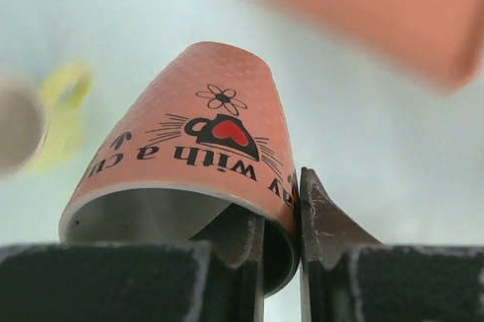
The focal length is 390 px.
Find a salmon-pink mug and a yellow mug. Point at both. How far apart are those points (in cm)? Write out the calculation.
Salmon-pink mug: pixel (199, 147), depth ~ 9.7 cm
Yellow mug: pixel (28, 128), depth ~ 30.6 cm
Difference across the image ~ 18.8 cm
Depth difference = 30.6 - 9.7 = 20.9 cm
Total distance = sqrt(difference across the image**2 + depth difference**2) = sqrt(18.8**2 + 20.9**2) = 28.1 cm
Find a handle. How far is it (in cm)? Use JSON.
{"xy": [74, 74], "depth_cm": 32.3}
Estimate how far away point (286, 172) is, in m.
0.112
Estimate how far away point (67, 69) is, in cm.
32.0
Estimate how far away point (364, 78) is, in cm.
46.7
